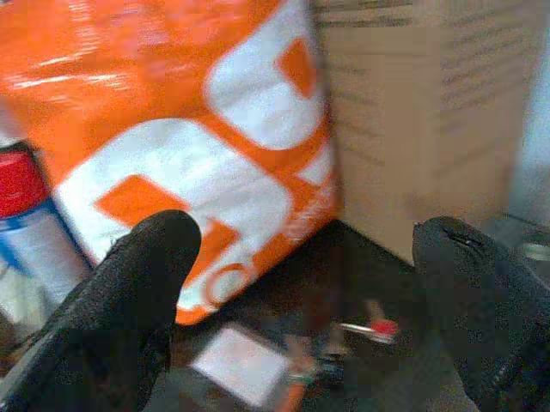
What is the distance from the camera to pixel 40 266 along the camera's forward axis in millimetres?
421

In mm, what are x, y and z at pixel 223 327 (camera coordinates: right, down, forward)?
(-60, 136, 390)

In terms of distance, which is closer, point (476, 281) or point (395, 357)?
point (476, 281)

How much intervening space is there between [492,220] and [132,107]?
450 mm

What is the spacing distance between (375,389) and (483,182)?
260 mm

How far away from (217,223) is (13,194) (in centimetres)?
21.8

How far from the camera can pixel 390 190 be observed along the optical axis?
393 mm

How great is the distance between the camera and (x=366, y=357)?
1.093ft

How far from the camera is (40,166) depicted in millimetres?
364

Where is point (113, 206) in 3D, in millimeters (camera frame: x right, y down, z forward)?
(-146, 1, 312)

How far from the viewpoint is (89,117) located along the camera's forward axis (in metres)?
0.279

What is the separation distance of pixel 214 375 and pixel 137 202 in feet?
0.602

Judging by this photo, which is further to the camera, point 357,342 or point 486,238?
point 357,342

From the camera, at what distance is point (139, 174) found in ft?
1.001

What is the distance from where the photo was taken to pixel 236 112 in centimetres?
32.2

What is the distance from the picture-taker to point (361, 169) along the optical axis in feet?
1.379

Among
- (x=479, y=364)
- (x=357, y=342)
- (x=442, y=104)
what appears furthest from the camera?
(x=357, y=342)

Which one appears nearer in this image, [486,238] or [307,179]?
[486,238]

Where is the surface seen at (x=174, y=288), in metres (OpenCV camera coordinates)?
(-0.025, 0.020, 0.084)

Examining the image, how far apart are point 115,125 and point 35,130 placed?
0.232 feet

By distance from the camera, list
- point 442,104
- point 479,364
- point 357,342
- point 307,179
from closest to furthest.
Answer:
point 479,364 < point 442,104 < point 357,342 < point 307,179

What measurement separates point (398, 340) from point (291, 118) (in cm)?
24.6

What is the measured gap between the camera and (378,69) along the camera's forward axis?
0.334 m
